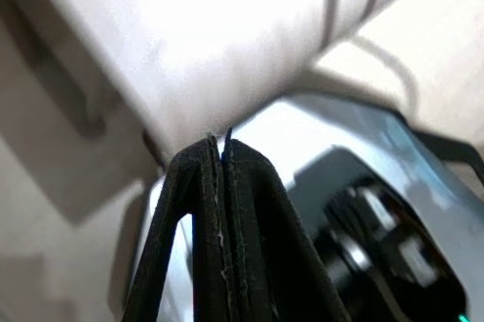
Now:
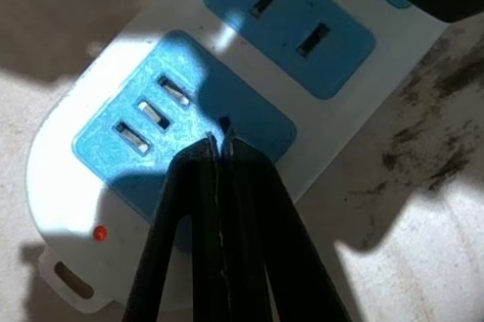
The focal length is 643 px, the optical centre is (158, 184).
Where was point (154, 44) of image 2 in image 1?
out of view
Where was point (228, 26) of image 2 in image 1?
out of view
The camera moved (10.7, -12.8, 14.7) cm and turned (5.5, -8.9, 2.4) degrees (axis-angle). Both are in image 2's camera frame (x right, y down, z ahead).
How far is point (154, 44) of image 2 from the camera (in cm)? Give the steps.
In image 1: out of view, so can't triangulate
Depth ≈ 14.1 cm
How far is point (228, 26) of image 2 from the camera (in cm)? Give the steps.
In image 1: out of view, so can't triangulate
Depth ≈ 13.9 cm
